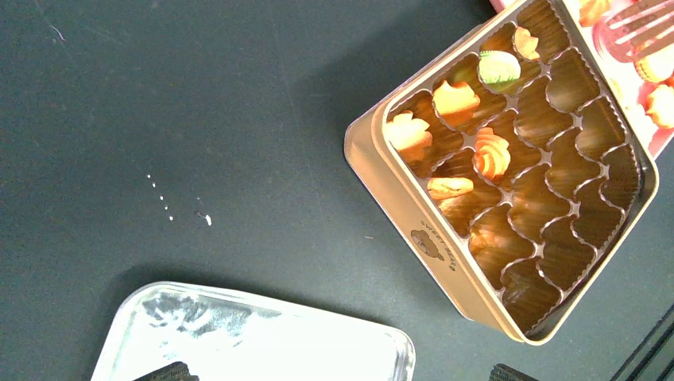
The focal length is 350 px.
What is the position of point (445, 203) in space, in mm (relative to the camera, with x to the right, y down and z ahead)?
(68, 7, 224)

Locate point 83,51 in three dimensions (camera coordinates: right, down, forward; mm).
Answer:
(-139, -77, 186)

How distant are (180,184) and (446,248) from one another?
162 millimetres

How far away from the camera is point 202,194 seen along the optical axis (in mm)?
203

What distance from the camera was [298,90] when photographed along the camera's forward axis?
22.6 centimetres

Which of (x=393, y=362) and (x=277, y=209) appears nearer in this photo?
(x=277, y=209)

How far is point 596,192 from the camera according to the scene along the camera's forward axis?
0.827 ft

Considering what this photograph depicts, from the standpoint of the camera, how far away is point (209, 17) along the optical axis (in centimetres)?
20.9

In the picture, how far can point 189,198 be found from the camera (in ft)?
0.66

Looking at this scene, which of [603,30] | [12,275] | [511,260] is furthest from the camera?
[603,30]

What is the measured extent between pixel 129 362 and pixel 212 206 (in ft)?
0.31

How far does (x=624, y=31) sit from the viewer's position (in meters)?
0.33

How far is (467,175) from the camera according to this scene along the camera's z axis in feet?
0.71

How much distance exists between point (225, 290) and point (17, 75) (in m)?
0.15

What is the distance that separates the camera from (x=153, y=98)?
7.75 inches

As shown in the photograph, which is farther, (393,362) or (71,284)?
(393,362)

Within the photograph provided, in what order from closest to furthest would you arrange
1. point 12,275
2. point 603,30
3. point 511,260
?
point 12,275
point 511,260
point 603,30

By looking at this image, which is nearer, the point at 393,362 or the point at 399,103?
the point at 399,103

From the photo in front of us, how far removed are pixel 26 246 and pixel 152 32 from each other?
133 millimetres

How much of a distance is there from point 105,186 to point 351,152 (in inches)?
5.62

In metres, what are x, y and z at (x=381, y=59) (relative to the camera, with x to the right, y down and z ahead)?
(0.030, -0.096, 0.248)

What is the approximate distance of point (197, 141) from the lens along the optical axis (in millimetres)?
204

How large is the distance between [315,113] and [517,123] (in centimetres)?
15.1
